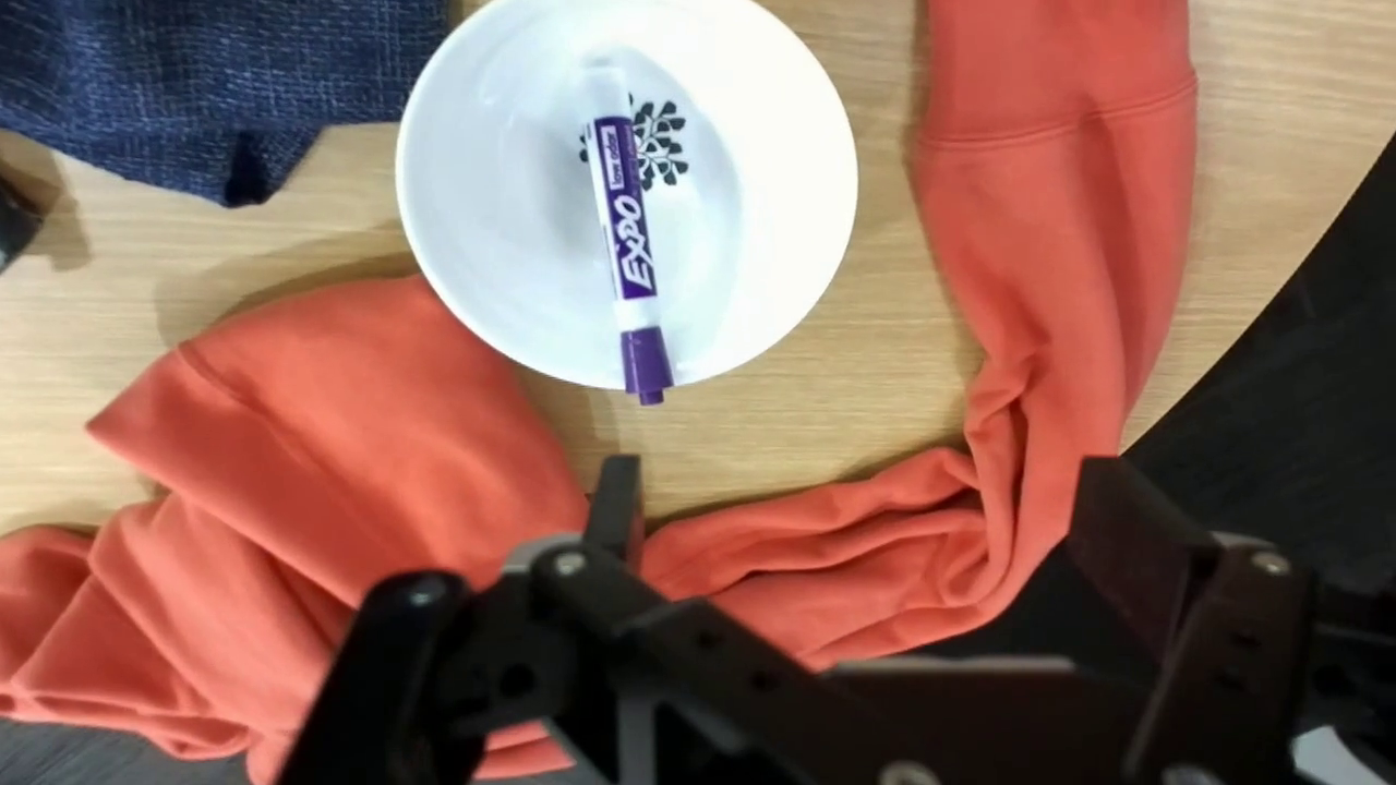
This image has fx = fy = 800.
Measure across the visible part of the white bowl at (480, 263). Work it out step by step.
Actual size ~ 15.1 cm
Opposite edges: (398, 202), (856, 202)
Size in pixels = 856 - 398 = 458 px
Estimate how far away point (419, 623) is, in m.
0.10
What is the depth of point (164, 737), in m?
0.39
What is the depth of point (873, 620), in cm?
46.6
